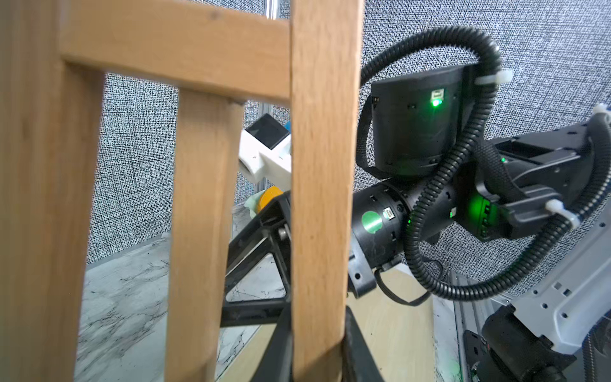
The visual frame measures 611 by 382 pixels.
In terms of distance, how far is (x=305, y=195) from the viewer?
6.1cm

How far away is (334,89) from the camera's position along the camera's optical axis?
0.186 feet

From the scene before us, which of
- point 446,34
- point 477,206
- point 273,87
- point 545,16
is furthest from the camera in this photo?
point 545,16

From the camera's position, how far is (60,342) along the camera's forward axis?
0.253ft

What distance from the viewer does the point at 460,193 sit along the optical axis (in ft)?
0.53

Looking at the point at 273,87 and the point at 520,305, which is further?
the point at 520,305

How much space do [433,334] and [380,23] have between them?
27.48 inches

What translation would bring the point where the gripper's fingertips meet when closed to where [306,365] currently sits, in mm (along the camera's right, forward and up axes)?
(-2, -28, 0)

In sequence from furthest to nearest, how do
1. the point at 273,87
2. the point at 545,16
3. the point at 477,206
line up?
the point at 545,16 > the point at 477,206 > the point at 273,87

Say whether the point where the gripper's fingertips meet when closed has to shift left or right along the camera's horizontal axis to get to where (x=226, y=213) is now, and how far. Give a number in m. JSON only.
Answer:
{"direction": "left", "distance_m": 0.032}

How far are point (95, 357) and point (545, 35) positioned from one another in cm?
94.7

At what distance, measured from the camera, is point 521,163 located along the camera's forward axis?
0.491 ft

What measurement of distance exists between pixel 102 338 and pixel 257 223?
391 mm

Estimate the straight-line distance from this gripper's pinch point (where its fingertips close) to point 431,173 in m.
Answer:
0.11

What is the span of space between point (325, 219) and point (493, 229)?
0.490 ft

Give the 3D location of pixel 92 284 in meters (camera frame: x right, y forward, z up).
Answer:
(-0.413, 0.399, -0.158)

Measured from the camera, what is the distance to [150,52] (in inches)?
2.41

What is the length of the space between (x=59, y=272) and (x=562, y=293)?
1.472 ft

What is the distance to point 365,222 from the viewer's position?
0.461ft

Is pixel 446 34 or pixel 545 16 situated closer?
pixel 446 34

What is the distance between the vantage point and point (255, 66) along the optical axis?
0.06 metres

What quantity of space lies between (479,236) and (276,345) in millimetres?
158

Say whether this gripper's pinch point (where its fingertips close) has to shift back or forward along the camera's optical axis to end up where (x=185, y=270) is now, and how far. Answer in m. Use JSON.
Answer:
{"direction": "back", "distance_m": 0.020}

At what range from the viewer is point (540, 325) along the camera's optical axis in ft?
0.90

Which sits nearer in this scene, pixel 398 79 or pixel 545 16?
pixel 398 79

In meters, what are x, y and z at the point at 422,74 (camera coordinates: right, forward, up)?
(0.063, 0.122, 0.065)

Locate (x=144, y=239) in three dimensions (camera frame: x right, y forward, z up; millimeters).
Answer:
(-436, 555, -108)
